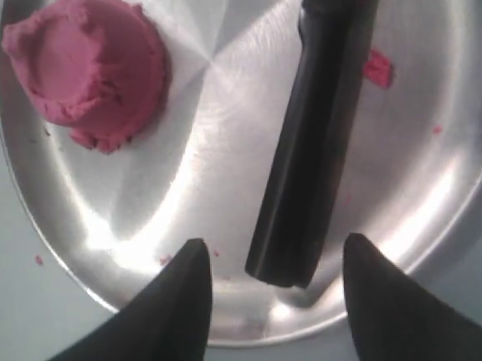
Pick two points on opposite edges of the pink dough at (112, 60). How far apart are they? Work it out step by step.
Physical size ≈ 7.0 cm
Opposite edges: (31, 102), (160, 37)
Size in the image = sqrt((160 - 31)^2 + (102 - 37)^2) = 144 px
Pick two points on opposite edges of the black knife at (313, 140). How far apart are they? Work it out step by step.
Physical size ≈ 2.9 cm
Opposite edges: (280, 133), (346, 147)
Size in the image = sqrt((346 - 280)^2 + (147 - 133)^2) = 67 px
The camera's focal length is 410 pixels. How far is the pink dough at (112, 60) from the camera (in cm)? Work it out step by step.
Distance = focal length * physical size / size in the image = 410 * 7.0 / 144 = 19.9 cm
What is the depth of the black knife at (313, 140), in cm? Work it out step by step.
Distance = focal length * physical size / size in the image = 410 * 2.9 / 67 = 17.7 cm
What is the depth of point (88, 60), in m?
0.19
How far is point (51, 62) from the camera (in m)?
0.20
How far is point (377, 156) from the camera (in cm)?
16.8
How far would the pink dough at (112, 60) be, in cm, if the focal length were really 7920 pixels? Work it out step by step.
Distance = focal length * physical size / size in the image = 7920 * 7.0 / 144 = 385.0 cm
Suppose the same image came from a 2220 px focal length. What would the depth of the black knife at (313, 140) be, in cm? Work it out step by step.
Distance = focal length * physical size / size in the image = 2220 * 2.9 / 67 = 96.1 cm
